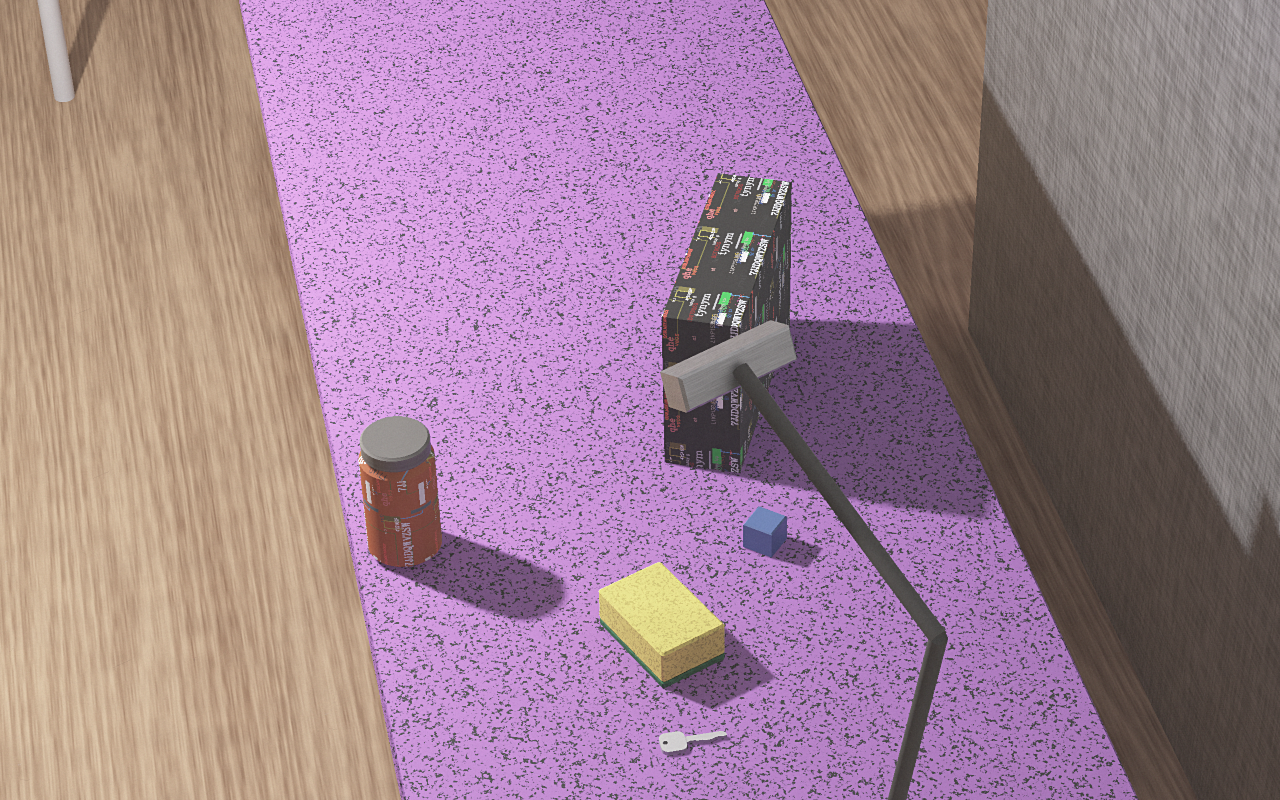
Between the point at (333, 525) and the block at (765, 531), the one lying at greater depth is the point at (333, 525).
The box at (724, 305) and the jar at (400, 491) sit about one foot from each other.
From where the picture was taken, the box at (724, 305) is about eight feet away.
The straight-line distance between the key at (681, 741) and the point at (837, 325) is two feet.
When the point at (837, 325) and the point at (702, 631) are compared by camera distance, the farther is the point at (837, 325).
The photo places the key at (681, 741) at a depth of seven feet.
